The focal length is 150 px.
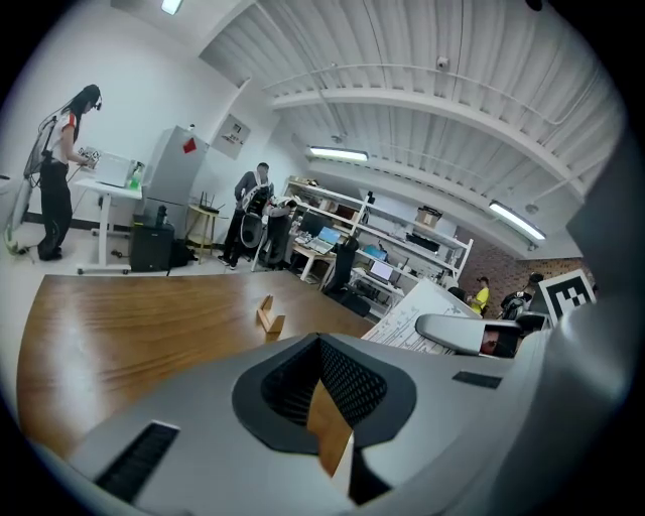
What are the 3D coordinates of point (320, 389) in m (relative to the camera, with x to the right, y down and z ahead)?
(0.003, 0.297, 0.269)

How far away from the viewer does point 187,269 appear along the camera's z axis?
154.2 cm

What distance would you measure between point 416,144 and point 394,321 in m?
2.897

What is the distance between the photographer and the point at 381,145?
2.339m

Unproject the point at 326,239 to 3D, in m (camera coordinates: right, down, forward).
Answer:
(0.103, -0.239, 2.411)

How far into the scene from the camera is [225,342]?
0.282 metres

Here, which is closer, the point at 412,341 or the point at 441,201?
the point at 412,341

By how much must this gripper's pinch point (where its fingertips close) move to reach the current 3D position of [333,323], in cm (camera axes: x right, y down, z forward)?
(4.7, 22.7, 47.7)

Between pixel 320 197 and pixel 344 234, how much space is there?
5.777ft

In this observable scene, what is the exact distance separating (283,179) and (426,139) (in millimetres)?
3058

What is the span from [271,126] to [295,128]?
79.6 cm

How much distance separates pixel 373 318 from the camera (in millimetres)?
2610

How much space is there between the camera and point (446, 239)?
210.4cm

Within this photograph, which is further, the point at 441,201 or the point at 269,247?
the point at 441,201

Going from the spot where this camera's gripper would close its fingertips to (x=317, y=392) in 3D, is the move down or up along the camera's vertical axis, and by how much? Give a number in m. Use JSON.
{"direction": "down", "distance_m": 0.243}

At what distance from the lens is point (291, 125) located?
9.057ft

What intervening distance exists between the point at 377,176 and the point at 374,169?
212mm

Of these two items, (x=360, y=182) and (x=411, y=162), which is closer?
(x=411, y=162)

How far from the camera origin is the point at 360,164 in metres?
3.277

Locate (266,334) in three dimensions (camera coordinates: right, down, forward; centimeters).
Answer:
(-14.4, 21.7, 37.3)

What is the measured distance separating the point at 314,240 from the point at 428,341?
226.9 cm

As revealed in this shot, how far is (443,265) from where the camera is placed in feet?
6.860

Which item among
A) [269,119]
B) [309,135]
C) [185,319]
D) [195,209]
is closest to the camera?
[185,319]

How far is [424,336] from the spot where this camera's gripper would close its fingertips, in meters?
0.109

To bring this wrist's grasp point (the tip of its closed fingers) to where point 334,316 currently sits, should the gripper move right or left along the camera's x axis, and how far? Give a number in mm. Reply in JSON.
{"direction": "right", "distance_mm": 56}

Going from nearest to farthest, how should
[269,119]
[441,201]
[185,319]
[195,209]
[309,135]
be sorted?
[185,319] → [195,209] → [269,119] → [441,201] → [309,135]

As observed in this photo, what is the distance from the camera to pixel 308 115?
7.437ft
